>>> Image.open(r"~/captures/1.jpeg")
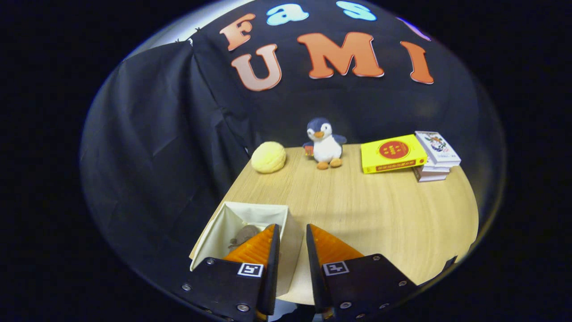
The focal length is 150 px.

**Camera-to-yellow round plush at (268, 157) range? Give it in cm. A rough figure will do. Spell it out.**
sixty-four centimetres

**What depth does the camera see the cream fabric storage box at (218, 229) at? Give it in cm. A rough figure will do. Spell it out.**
thirty-two centimetres

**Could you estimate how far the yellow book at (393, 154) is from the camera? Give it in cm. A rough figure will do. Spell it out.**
forty-seven centimetres

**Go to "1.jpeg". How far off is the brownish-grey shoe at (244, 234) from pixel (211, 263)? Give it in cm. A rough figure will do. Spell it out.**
thirty-five centimetres

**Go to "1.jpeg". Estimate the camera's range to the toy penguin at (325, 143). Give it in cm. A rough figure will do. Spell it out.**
fifty-nine centimetres

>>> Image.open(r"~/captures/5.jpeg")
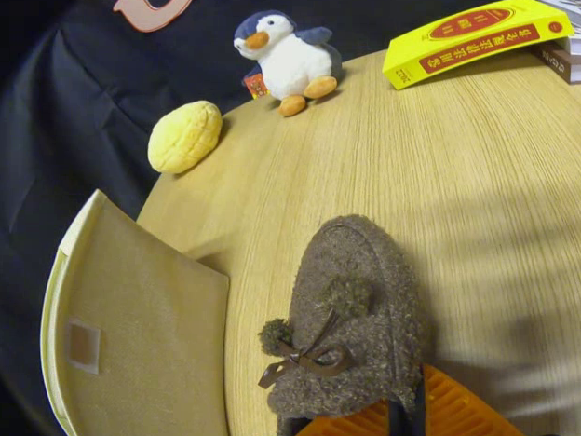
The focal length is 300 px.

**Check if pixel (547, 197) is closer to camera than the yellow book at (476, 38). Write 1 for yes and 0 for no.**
1

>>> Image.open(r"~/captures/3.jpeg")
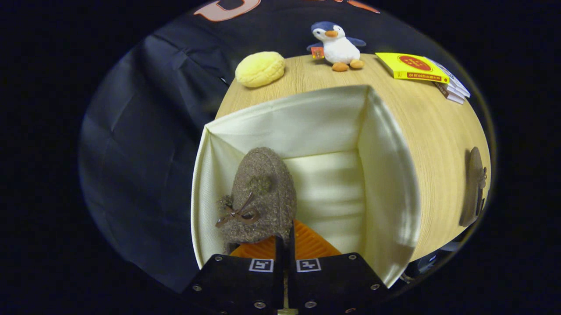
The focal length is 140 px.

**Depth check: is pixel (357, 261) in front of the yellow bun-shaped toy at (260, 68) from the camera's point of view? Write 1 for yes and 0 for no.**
1

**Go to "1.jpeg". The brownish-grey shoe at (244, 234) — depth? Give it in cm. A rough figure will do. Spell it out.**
thirty-seven centimetres

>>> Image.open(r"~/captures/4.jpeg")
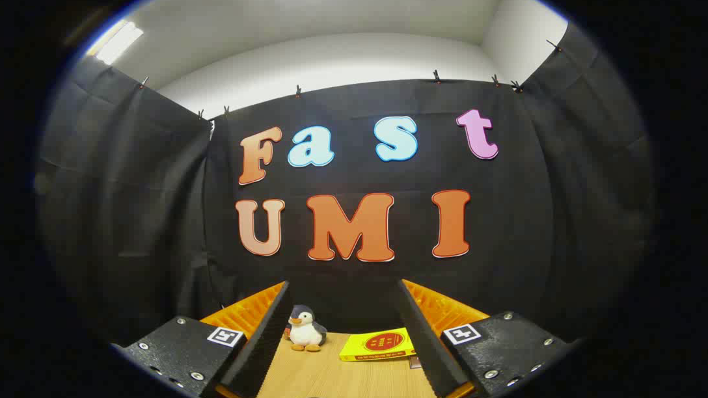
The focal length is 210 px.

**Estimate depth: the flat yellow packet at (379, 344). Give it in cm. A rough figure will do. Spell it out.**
fifty-four centimetres

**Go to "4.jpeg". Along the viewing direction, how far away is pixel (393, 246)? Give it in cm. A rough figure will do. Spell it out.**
eighty-three centimetres

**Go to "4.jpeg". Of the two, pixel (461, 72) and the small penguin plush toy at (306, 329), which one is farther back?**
pixel (461, 72)

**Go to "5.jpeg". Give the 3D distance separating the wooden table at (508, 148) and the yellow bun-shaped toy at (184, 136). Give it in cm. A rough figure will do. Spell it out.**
fifty-two centimetres

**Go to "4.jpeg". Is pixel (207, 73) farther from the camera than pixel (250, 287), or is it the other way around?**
pixel (207, 73)

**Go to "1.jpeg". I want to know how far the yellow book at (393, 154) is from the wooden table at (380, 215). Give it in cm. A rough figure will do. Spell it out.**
twenty-eight centimetres

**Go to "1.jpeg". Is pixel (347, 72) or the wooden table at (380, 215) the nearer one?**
the wooden table at (380, 215)

